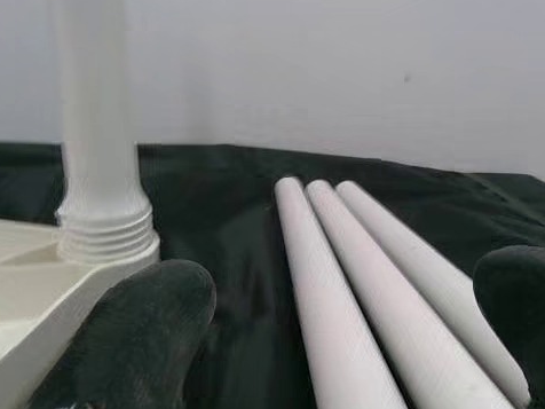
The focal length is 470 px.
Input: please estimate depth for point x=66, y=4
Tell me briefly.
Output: Approximately 227 millimeters.
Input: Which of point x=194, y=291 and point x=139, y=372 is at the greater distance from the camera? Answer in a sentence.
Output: Point x=194, y=291 is the farther one.
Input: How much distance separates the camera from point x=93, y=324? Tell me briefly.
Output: 70 millimeters.
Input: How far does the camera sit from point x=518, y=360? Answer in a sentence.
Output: The camera is 82 millimeters from point x=518, y=360.
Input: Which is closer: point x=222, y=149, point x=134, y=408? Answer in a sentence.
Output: Point x=134, y=408 is in front.
